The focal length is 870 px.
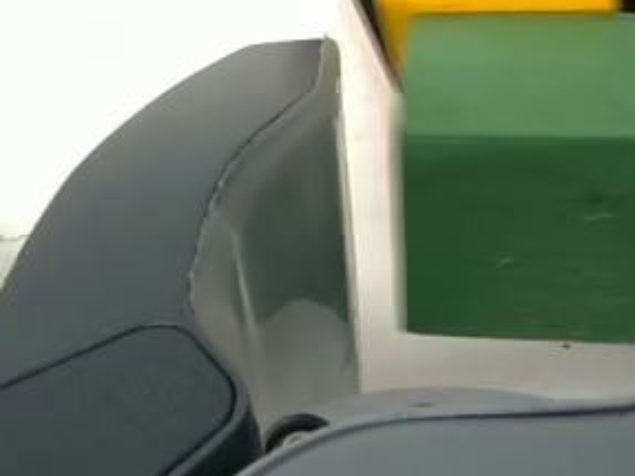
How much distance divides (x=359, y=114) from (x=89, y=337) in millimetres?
192

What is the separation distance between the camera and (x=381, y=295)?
0.307 m

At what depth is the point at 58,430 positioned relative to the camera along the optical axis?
0.070 metres

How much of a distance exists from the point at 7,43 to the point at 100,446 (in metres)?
0.225

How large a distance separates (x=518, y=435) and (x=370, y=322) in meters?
0.255

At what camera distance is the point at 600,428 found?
61 mm

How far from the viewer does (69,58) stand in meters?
0.264

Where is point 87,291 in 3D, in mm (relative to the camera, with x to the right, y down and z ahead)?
(-21, 5, 81)

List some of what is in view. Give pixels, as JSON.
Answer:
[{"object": "green cube", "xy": [536, 173]}]

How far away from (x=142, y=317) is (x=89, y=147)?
0.220 meters

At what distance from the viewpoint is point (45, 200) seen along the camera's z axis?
304 millimetres

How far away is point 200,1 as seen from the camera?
0.800 feet

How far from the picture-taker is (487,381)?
327 millimetres

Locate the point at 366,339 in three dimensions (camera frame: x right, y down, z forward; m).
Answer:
(0.018, 0.036, 0.321)

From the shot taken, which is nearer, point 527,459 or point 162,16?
point 527,459

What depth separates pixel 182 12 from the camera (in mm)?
247
